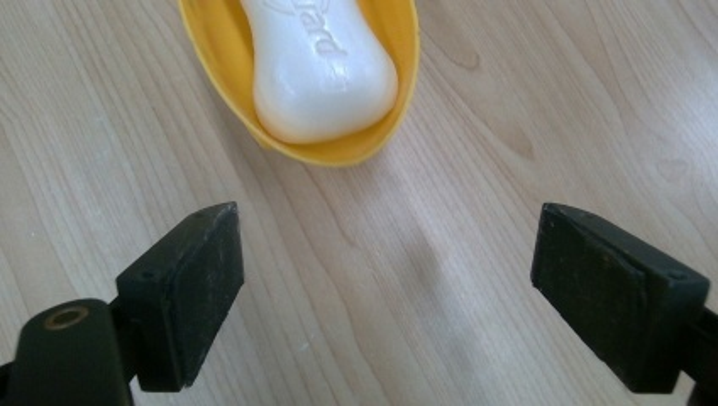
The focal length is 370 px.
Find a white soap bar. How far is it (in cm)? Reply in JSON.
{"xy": [325, 71], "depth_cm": 11.8}
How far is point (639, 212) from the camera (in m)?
0.171
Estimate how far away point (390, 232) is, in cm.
16.8
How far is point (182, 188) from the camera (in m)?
0.168
